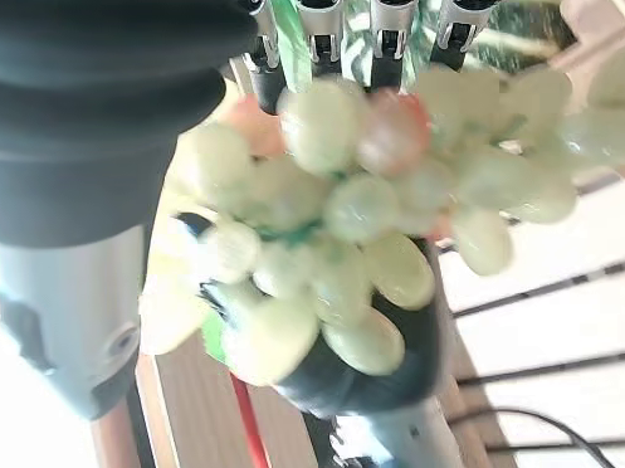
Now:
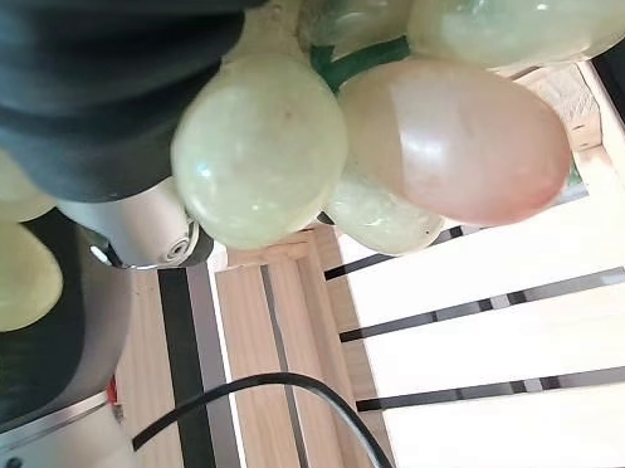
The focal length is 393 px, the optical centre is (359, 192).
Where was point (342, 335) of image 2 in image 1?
hidden
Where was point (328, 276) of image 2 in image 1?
hidden
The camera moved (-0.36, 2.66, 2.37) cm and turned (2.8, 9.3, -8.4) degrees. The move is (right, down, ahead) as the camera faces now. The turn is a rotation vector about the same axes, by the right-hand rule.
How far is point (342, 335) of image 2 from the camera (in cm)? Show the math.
Same point in image 1: hidden, so can't triangulate
Depth ≈ 48.4 cm
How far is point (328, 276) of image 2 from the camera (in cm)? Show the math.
Same point in image 1: hidden, so can't triangulate
Depth ≈ 48.4 cm
